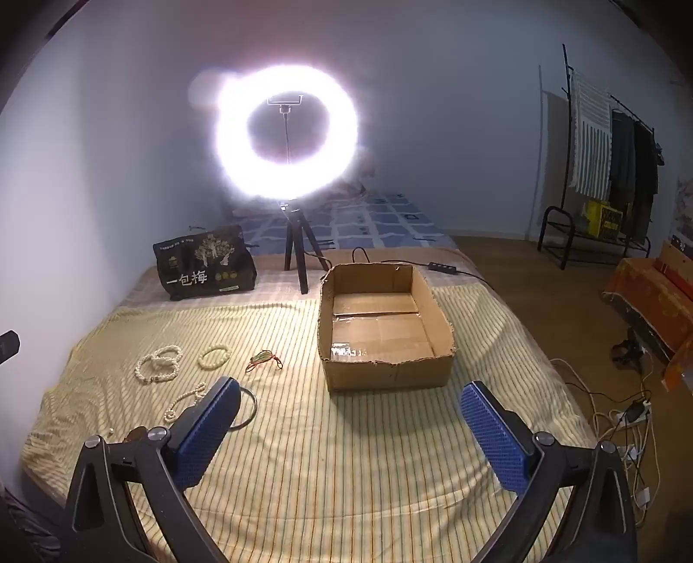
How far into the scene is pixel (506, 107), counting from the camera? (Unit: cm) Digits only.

130.9

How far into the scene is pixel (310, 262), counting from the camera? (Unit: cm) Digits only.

70.6

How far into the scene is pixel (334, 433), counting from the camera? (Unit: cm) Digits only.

28.8

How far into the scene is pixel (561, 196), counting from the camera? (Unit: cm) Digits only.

161.9

